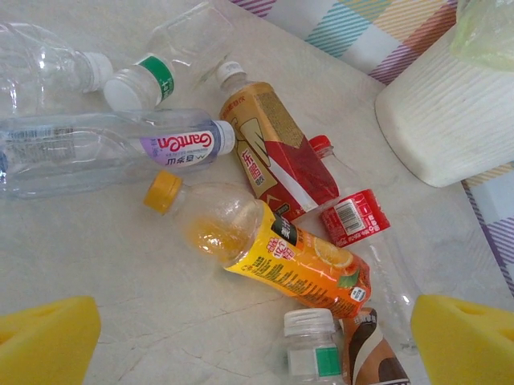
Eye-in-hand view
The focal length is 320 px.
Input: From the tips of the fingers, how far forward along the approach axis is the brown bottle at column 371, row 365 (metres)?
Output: Close to 0.100 metres.
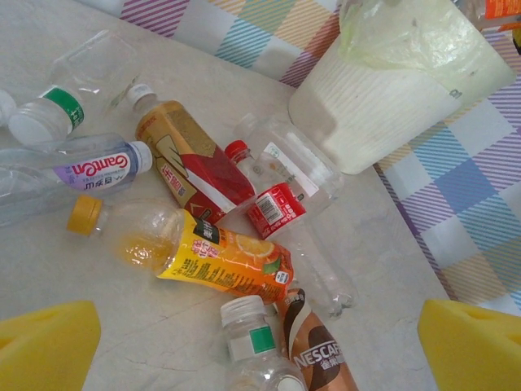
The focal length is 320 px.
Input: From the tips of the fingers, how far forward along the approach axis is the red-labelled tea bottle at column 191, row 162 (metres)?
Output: Close to 0.233 metres.
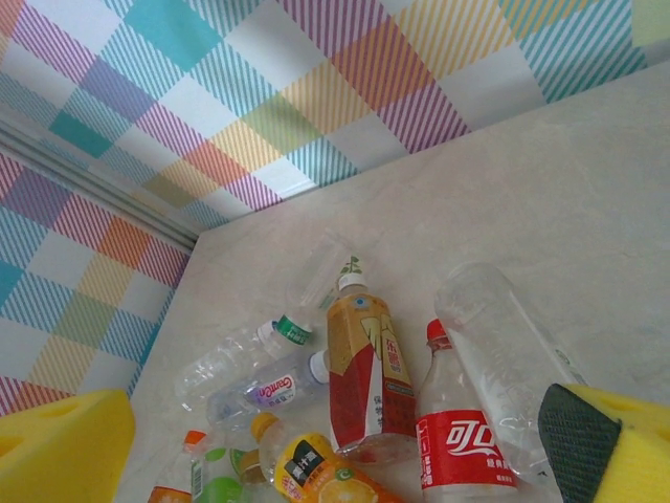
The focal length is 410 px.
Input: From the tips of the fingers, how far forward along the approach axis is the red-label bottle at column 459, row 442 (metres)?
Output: Close to 0.117 metres.
